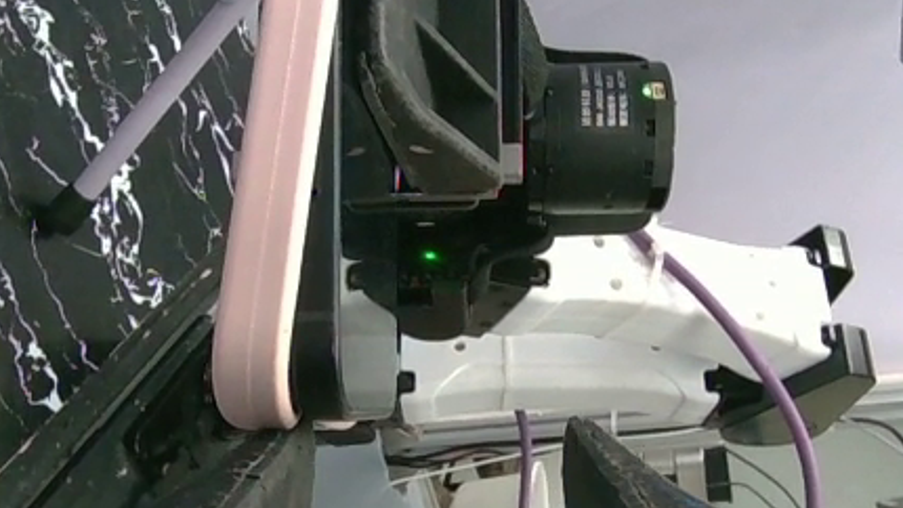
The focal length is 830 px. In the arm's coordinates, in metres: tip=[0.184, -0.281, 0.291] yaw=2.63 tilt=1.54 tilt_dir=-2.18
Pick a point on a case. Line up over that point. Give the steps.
Case: at (282, 139)
Where the gripper would land: left of the picture
Gap right in the picture ~ -0.053 m, ignoring height (the point only appears right of the landing spot because of the viewpoint)
Gap up in the picture ~ 0.025 m
Picture right, in the arm's axes = (cos(yaw), sin(yaw)) = (cos(2.63), sin(2.63)) = (-0.872, 0.490)
Picture up, in the arm's axes = (-sin(yaw), cos(yaw)) = (-0.490, -0.872)
Move = gap right * picture right + gap up * picture up = -0.053 * (-0.872, 0.490) + 0.025 * (-0.490, -0.872) = (0.034, -0.048) m
Goal = tip + move = (0.184, -0.281) + (0.034, -0.048) = (0.218, -0.329) m
Length of the move = sqrt(0.034**2 + (-0.048)**2) = 0.059 m
Lined up before the move (within 0.02 m)? 0.059 >= 0.02, so no
